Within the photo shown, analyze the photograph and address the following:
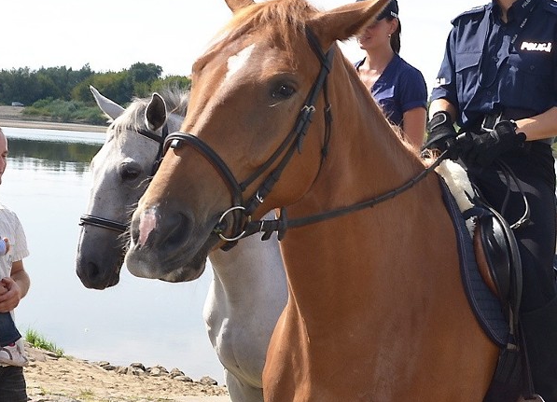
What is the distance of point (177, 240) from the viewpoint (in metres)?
2.79

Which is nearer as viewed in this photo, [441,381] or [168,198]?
[168,198]

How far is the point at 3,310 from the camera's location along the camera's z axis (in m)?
4.54

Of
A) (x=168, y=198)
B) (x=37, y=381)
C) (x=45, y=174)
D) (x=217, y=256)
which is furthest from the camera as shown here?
(x=45, y=174)

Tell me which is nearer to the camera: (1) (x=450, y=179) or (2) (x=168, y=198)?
(2) (x=168, y=198)

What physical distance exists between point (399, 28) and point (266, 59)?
114 inches

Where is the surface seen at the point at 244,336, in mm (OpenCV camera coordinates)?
(-188, 755, 4987)

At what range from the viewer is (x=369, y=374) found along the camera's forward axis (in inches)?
132

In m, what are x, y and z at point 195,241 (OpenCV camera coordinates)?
(-0.26, 0.13, 2.83)

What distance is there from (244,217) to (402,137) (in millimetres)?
1214

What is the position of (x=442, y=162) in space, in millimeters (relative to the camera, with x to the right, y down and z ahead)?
(733, -171, 3992)

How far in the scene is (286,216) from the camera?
3.28 meters

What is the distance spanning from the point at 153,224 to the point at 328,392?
3.52 feet

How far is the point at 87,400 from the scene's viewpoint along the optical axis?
9117 millimetres

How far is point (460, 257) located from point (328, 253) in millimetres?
626

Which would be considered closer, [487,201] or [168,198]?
[168,198]

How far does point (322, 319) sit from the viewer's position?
3.43 m

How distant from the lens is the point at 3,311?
458cm

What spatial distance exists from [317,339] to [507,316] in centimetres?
84

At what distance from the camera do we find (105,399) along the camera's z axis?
9.28m

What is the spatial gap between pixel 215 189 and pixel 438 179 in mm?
1345

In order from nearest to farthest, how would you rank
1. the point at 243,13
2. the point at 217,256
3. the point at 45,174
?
the point at 243,13, the point at 217,256, the point at 45,174

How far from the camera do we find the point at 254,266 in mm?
5069
